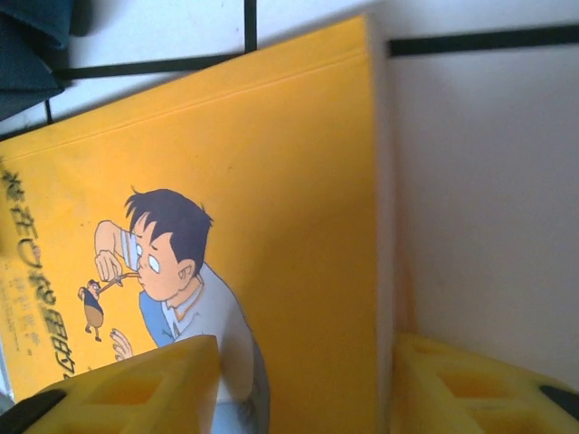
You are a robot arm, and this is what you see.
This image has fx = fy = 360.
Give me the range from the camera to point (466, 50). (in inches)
2.9 inches
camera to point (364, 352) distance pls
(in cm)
8.7 centimetres
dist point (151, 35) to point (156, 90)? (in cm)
1.9 centimetres
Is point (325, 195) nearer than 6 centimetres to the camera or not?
No
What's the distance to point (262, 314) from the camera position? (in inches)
3.9 inches
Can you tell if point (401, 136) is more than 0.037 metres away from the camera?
Yes
